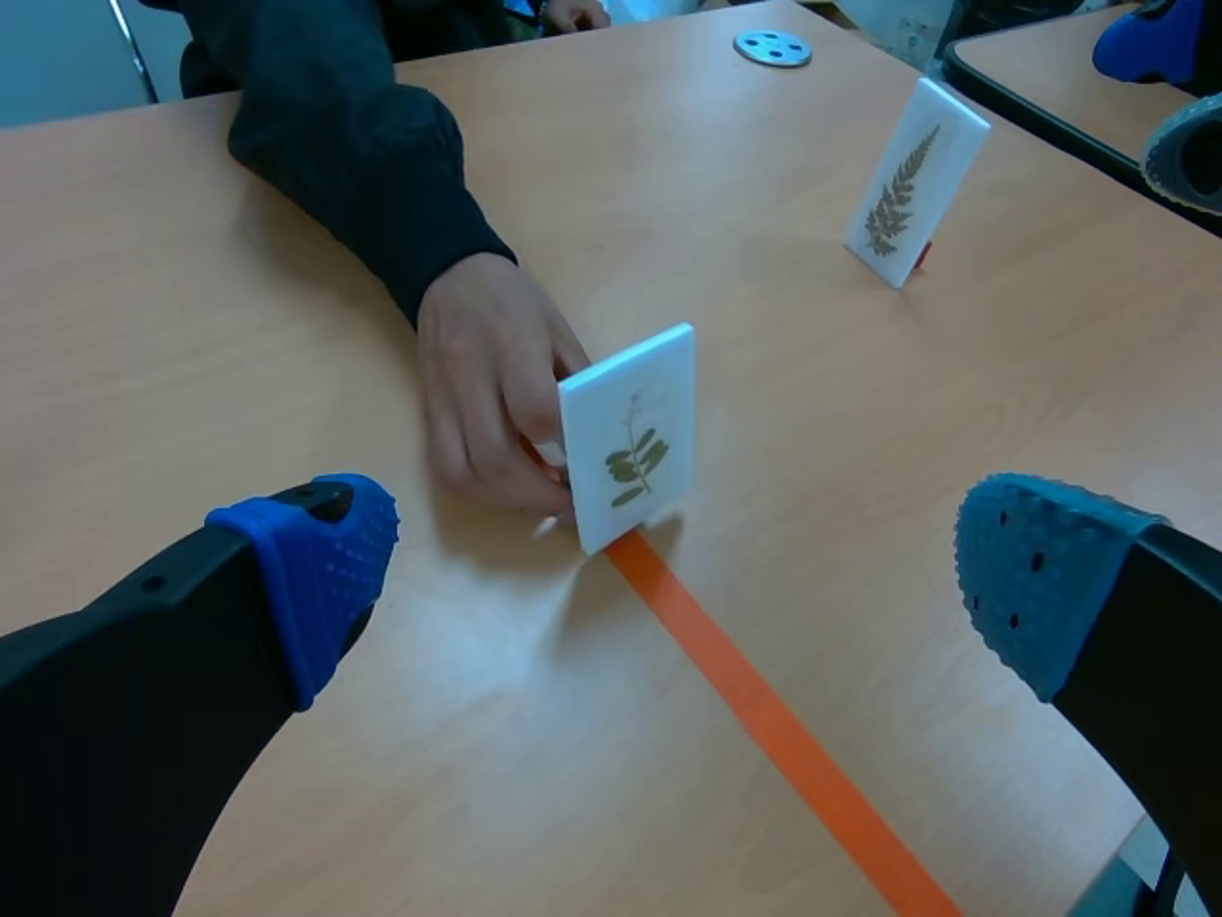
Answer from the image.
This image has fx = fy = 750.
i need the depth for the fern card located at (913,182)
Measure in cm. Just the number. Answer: 43.6
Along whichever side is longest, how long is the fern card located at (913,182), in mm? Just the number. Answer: 107
